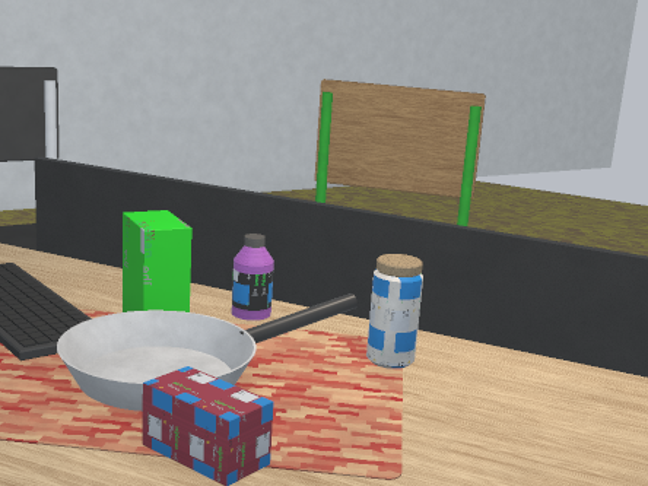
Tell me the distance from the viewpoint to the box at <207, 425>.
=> 3.1 feet.
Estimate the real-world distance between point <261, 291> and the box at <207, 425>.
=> 1.5 feet.
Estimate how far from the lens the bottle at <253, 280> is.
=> 4.6 feet.
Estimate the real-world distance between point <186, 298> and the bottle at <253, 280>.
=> 0.4 feet.
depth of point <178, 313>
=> 4.2 feet.
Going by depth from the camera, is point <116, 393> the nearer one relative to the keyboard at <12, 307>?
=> Yes.
